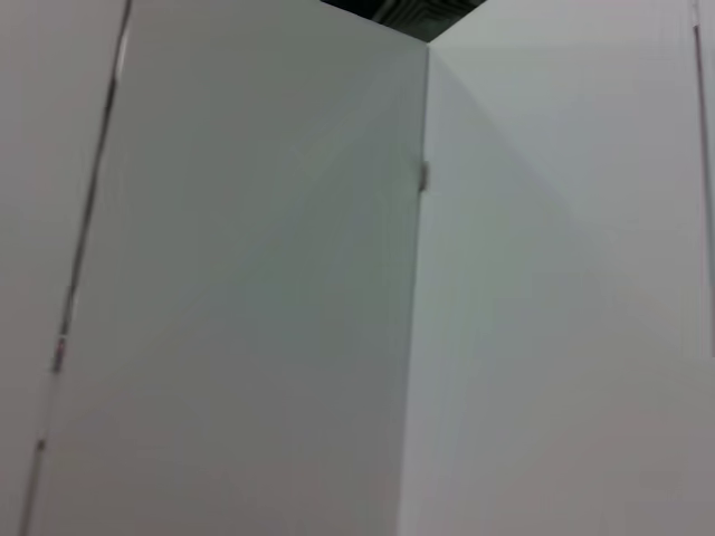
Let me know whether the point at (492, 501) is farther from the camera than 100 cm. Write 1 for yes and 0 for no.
0
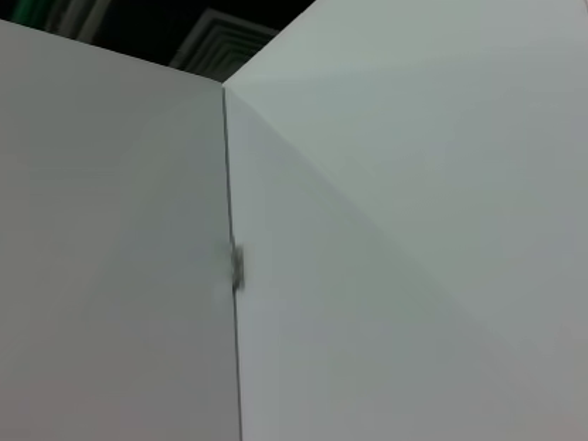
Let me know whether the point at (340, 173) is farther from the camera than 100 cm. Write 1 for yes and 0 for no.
0
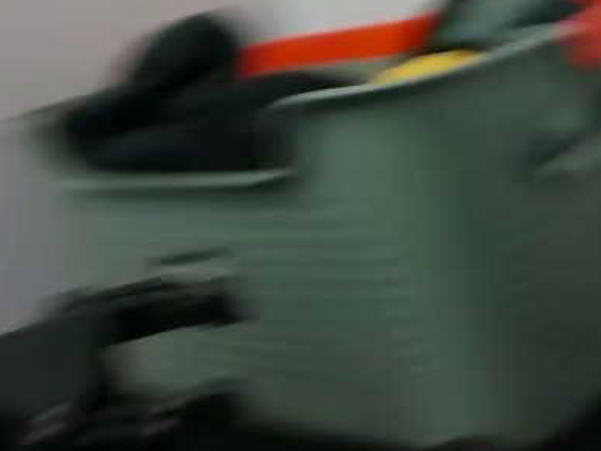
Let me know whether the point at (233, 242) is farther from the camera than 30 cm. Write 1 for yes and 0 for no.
1
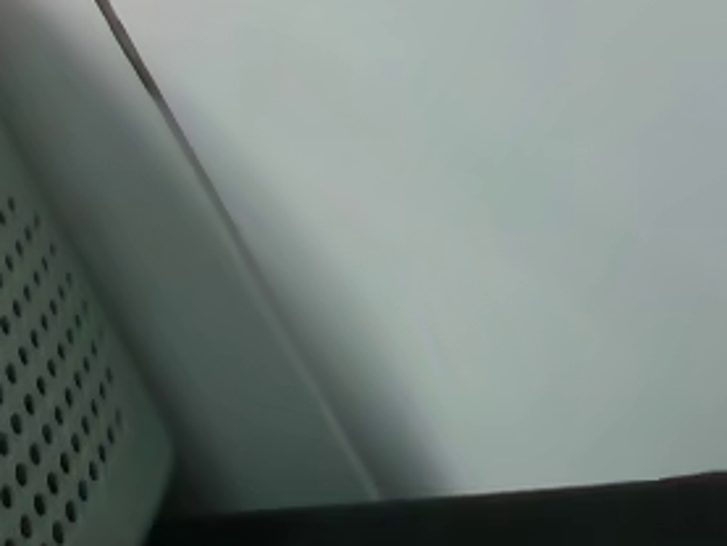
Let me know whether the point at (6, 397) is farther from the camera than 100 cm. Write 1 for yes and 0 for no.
0
